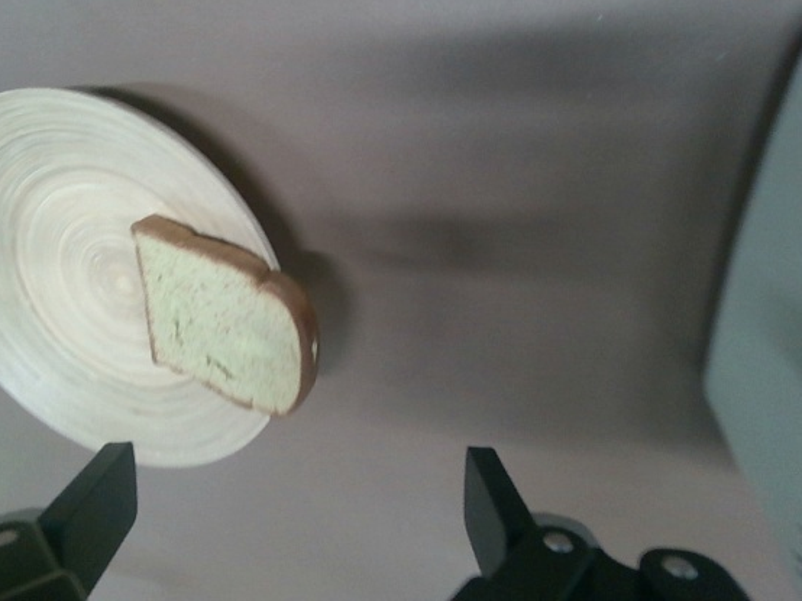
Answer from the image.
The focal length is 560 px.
[request] To tow the plate at (x=41, y=177) further from the centre of the photo, which side of it should the rope be tied to, right or left?
[reply] left
[request] If I add a logo on one half, which half keeps it off the bread at (x=230, y=322), right or left?
[reply] right
